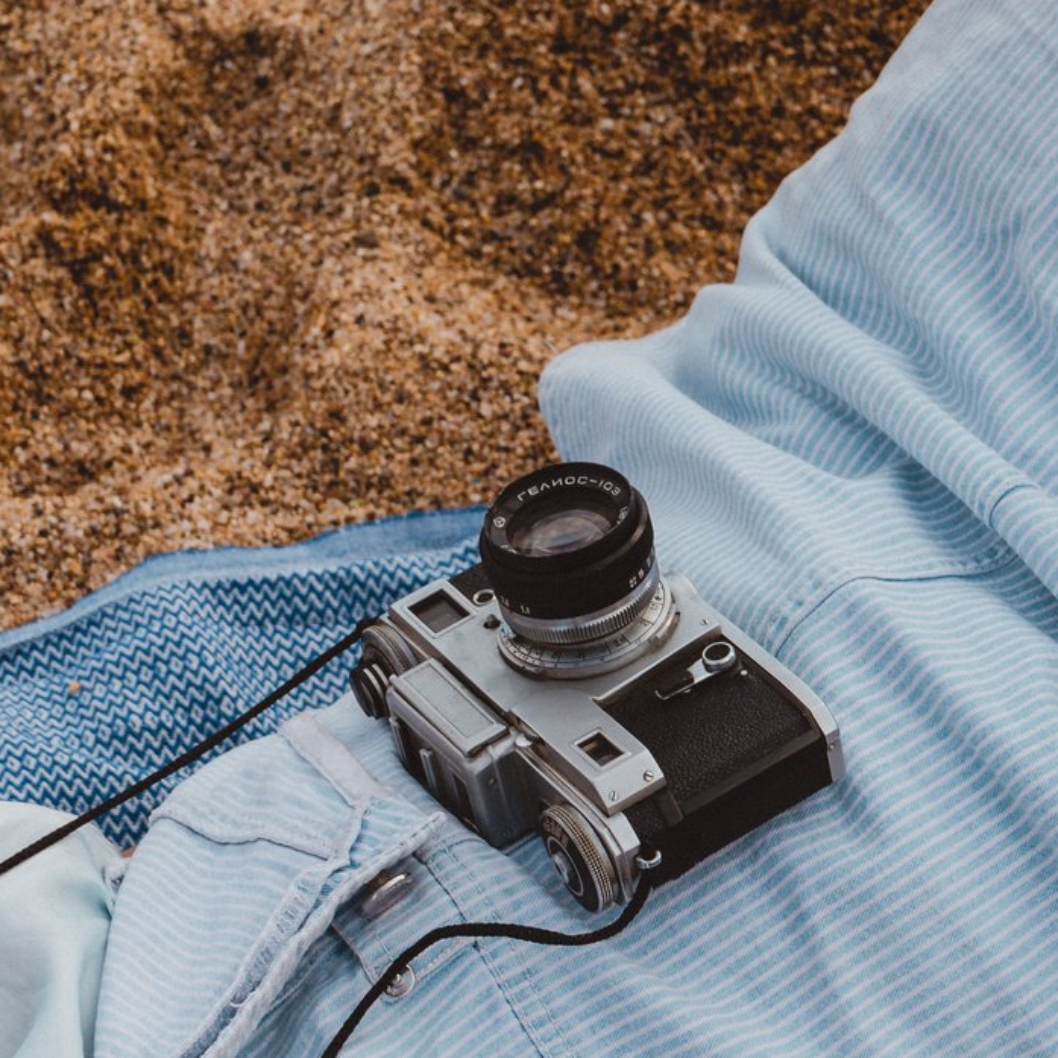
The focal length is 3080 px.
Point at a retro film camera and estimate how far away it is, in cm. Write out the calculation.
Pixel: (592, 694)
Edges: (418, 591), (777, 809)
Span in pixels = sqrt((777 - 418)**2 + (809 - 591)**2) = 420 px
Actual span ~ 12.3 cm
Depth = focal length * actual span / span in pixels = 3080 * 12.3 / 420 = 90.2 cm
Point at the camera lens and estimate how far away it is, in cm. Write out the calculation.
Pixel: (573, 568)
Edges: (562, 468), (585, 673)
Span in pixels = sqrt((585 - 562)**2 + (673 - 468)**2) = 206 px
Actual span ~ 6.0 cm
Depth = focal length * actual span / span in pixels = 3080 * 6.0 / 206 = 89.7 cm
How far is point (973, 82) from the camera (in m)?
1.04
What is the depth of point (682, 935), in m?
0.90
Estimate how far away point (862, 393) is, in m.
1.01
